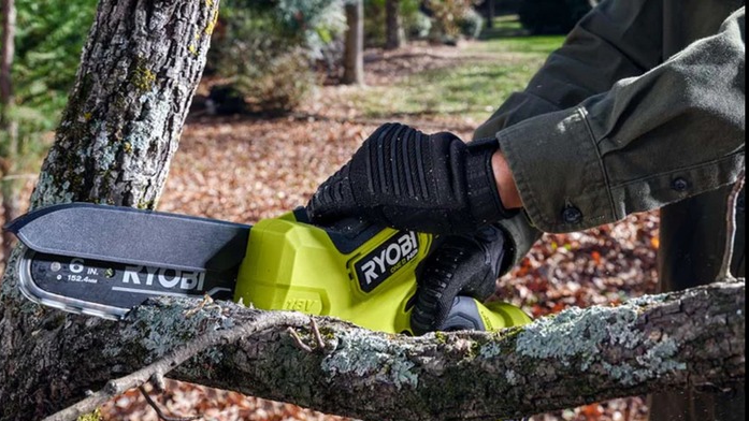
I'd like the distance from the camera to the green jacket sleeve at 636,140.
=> 82.7 cm.
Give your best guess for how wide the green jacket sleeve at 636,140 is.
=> 14.9 cm.
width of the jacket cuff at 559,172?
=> 9.0 cm.
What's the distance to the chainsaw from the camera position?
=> 89.9 cm.
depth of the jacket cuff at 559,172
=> 84.3 cm.
